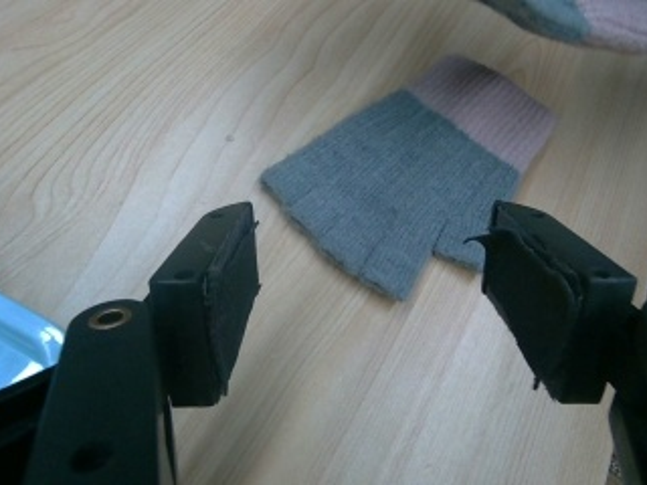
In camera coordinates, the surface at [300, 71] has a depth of 260 mm.
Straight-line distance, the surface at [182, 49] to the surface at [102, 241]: 124 mm.
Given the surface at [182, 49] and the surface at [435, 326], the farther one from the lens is the surface at [182, 49].
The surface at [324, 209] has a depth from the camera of 216 mm.
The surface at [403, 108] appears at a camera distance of 256 mm.
